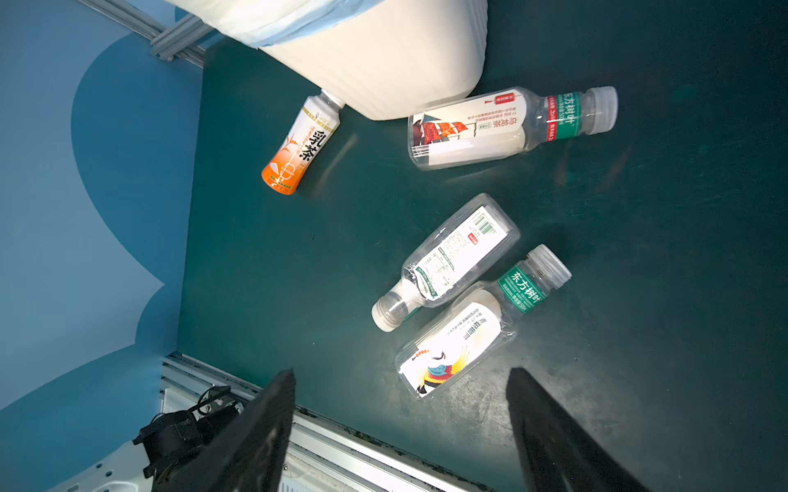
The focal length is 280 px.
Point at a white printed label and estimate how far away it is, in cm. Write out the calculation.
Location: (480, 233)
Edge pixels: (419, 289), (494, 220)
Span in pixels = sqrt((494 - 419)^2 + (289 - 220)^2) = 102 px
True span: about 11.3 cm
Depth = focal length * true span / span in pixels = 280 * 11.3 / 102 = 31.0 cm
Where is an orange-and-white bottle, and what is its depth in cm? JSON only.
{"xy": [316, 124], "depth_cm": 42.6}
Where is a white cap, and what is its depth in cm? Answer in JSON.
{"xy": [605, 96], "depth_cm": 25.6}
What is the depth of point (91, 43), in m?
0.566
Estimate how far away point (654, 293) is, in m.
0.259
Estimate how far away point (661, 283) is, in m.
0.257
